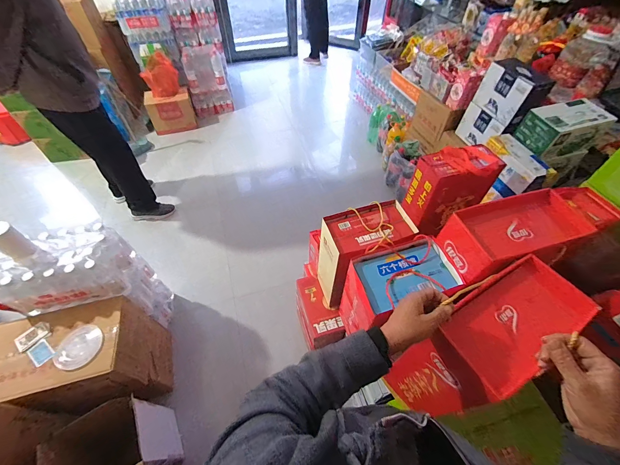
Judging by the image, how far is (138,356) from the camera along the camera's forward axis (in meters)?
1.075

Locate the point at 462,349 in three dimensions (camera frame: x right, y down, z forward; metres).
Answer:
(0.244, 0.186, 0.441)

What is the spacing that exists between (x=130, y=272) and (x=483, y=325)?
4.228 ft

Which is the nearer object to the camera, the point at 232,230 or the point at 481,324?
the point at 481,324

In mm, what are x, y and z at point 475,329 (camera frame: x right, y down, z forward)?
(286, 167, 476)

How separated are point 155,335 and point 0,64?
4.229 feet

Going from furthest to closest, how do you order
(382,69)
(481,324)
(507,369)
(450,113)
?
(382,69)
(450,113)
(481,324)
(507,369)

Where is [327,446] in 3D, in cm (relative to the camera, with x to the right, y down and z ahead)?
(1.4, 17.3, 22.2)

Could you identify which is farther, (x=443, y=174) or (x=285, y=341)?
(x=285, y=341)

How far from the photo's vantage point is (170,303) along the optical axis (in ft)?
5.007

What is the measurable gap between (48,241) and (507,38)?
251.9 cm

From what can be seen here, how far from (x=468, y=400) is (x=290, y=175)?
1934 millimetres

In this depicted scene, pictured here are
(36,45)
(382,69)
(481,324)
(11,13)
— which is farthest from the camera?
(382,69)

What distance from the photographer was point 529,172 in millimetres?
1093

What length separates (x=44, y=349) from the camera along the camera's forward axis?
0.932 m

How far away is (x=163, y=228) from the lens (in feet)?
6.494

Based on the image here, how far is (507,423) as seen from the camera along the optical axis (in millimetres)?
745

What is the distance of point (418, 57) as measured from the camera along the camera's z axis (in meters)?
2.034

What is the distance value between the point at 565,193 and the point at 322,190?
137.7cm

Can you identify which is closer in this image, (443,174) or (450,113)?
(443,174)

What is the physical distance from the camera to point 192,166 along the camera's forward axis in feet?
8.230

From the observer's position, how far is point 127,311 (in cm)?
108.0

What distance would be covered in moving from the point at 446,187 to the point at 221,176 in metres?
1.831
